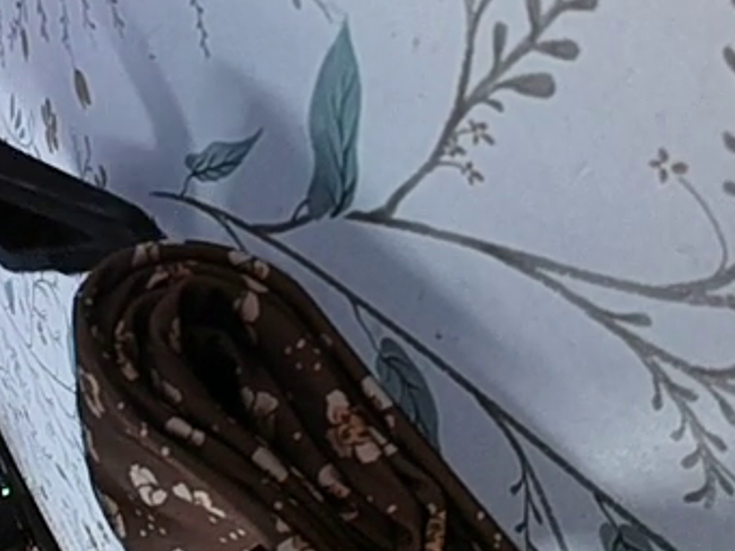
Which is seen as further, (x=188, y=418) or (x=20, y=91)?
(x=20, y=91)

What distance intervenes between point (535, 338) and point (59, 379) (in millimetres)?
266

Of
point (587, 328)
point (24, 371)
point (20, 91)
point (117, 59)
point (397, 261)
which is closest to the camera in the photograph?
point (587, 328)

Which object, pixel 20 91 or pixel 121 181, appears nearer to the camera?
pixel 121 181

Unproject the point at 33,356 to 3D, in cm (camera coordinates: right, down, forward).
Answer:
(-16.1, 4.2, 33.0)

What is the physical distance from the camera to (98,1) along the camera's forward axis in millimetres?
150

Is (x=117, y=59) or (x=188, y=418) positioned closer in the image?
(x=188, y=418)

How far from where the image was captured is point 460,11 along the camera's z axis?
0.07m

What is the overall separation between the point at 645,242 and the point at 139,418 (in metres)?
0.07

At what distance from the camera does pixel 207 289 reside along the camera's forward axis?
0.11 m

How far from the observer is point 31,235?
0.16 m

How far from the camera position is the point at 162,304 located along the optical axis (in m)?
0.10

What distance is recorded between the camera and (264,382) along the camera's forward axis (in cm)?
10.1

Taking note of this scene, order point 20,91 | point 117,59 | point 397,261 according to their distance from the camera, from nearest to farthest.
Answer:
point 397,261 → point 117,59 → point 20,91

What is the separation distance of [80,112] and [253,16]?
9.4 cm

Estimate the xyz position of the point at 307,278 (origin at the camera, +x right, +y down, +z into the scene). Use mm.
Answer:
(-9, 1, 112)

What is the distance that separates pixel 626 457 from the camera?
2.91 inches

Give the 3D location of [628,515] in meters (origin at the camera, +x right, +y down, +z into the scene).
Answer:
(0.029, 0.027, 0.076)

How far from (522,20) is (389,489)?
60mm

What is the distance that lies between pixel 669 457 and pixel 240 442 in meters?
0.05

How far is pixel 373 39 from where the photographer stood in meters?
0.09

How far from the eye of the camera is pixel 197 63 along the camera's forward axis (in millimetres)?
122

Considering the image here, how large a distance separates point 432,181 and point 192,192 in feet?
0.21
